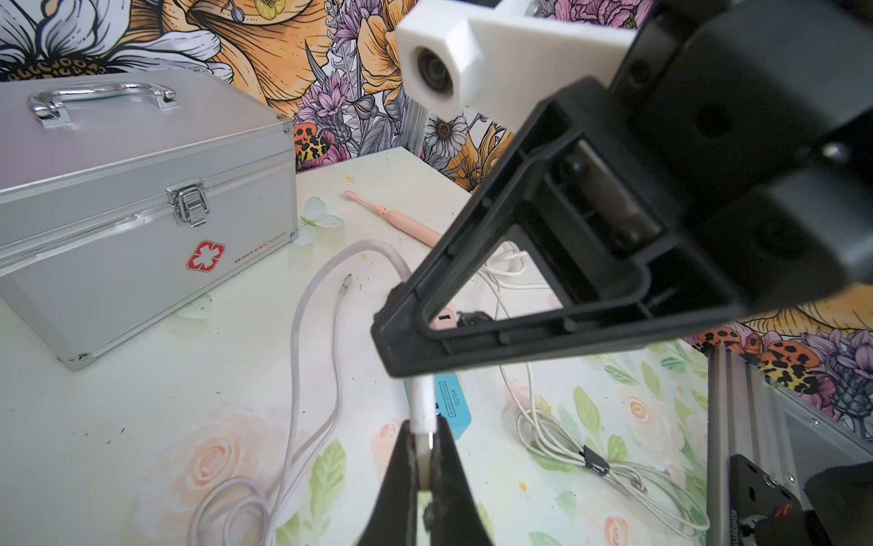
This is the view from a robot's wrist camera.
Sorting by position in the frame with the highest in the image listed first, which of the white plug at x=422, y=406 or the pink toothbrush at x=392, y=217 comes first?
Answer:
the pink toothbrush
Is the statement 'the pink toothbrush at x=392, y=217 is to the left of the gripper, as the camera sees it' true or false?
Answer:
true
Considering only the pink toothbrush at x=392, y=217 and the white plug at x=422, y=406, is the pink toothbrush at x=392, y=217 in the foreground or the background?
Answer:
the background
